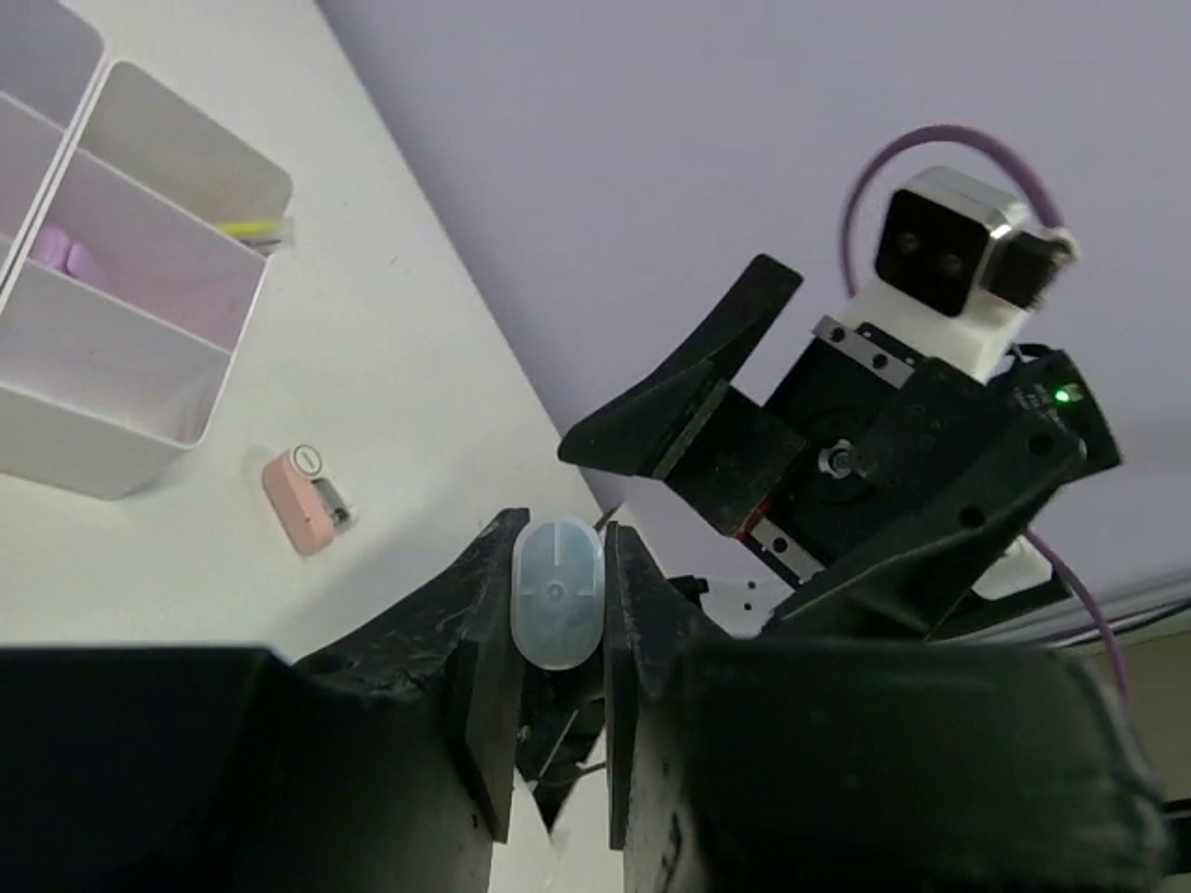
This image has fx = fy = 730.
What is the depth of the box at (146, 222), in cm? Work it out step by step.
Actual size ≈ 19.4 cm
Opposite edges: (146, 73), (146, 484)
Size in pixels = 484 − 73 = 411 px
Depth = focal length × actual size ÷ size in pixels = 730 × 19.4 ÷ 411 = 34.5 cm
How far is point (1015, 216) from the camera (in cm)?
24.7
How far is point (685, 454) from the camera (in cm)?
30.5
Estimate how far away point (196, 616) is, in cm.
38.7
